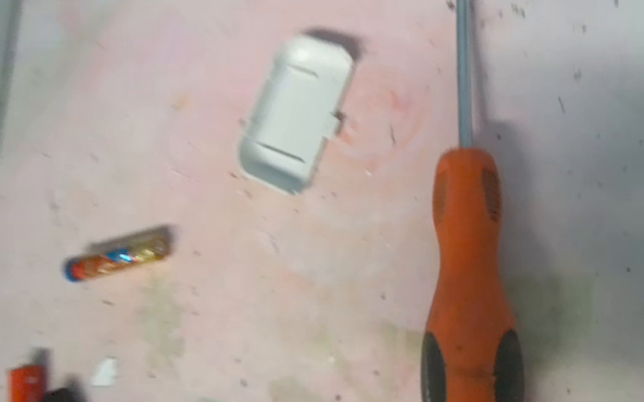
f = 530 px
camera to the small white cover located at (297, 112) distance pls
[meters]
around 0.220 m

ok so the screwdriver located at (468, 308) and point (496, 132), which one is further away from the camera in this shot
point (496, 132)

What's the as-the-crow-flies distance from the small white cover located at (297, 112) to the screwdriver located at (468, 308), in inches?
around 4.3 in

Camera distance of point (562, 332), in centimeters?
around 16.0 cm

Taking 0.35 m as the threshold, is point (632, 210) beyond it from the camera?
no

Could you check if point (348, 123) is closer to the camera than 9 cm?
no

